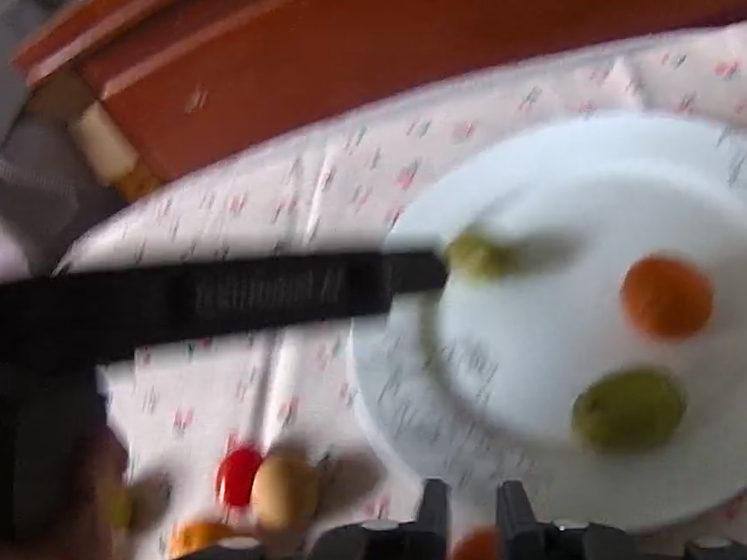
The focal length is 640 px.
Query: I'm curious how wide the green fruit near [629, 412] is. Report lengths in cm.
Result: 3.6 centimeters
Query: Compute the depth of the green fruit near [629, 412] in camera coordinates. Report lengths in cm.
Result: 19.5 centimeters
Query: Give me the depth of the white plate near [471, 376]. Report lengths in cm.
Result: 25.1 centimeters
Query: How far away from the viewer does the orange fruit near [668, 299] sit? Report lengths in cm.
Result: 21.3 centimeters
